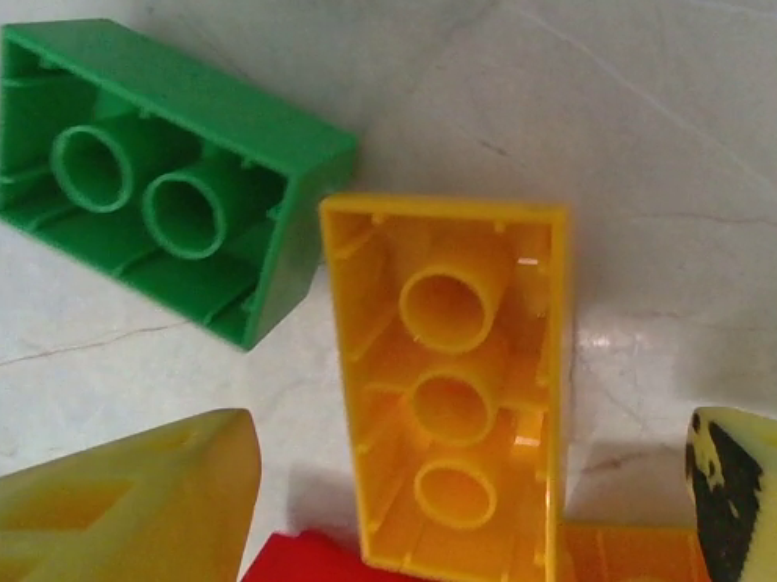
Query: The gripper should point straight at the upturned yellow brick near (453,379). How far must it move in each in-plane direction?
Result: 0.3 cm to the left and 0.8 cm up
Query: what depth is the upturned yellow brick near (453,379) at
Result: 9.3 cm
